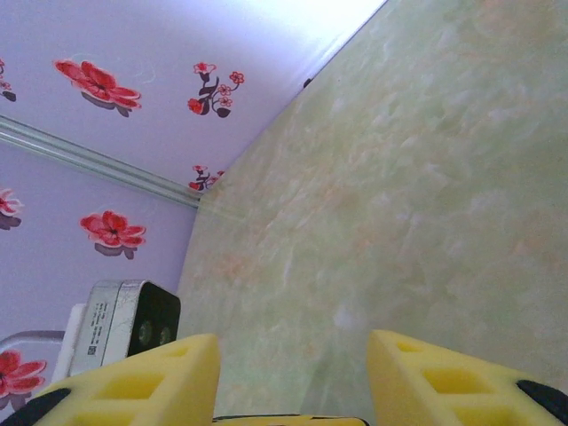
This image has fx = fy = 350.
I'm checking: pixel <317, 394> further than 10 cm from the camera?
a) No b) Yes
b
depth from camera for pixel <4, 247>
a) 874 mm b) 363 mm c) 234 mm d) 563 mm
d
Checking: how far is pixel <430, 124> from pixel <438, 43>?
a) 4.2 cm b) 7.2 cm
b
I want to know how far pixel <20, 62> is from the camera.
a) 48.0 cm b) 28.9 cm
a
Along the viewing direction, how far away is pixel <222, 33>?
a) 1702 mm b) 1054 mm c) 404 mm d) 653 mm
c
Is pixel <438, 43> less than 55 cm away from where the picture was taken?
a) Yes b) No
a
